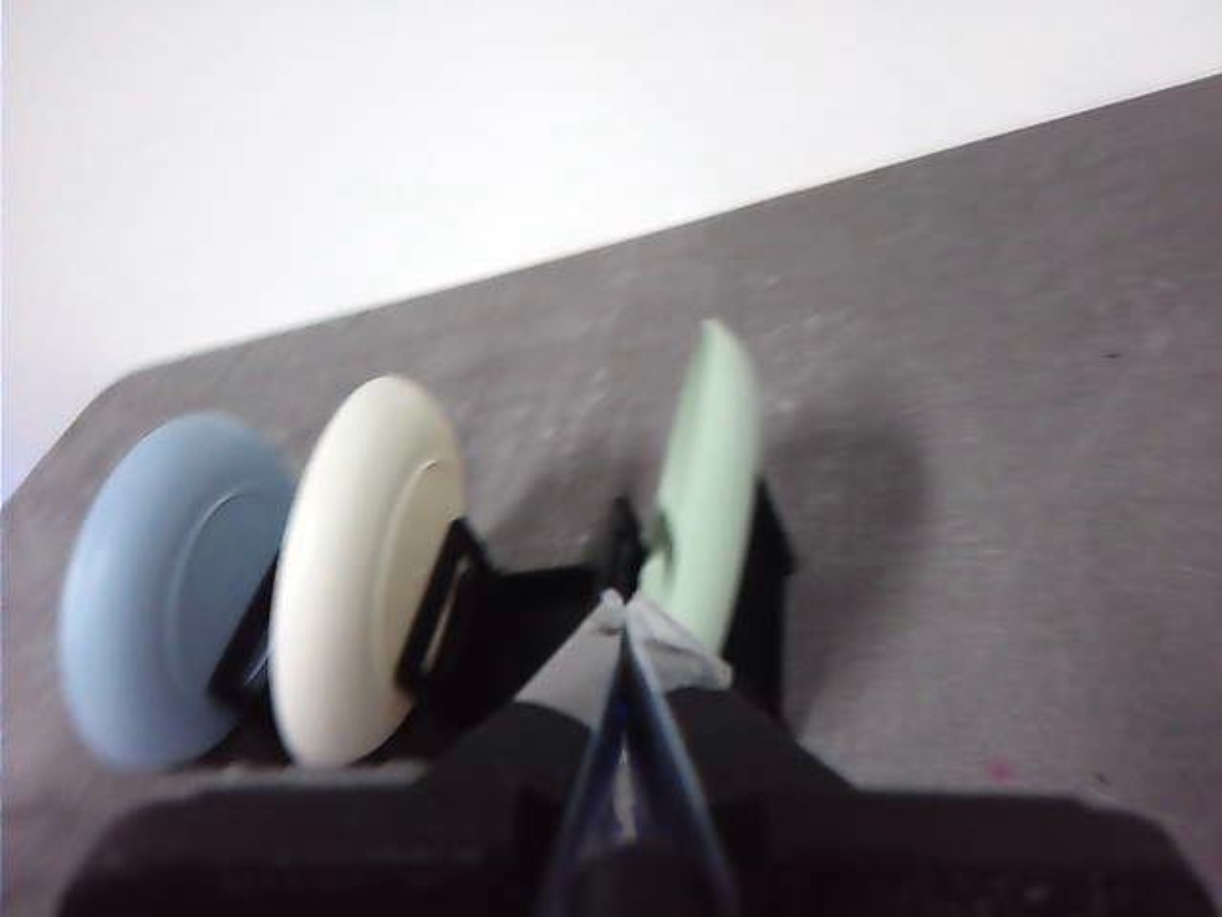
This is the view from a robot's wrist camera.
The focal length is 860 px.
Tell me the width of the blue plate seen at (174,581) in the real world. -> around 10.1 centimetres
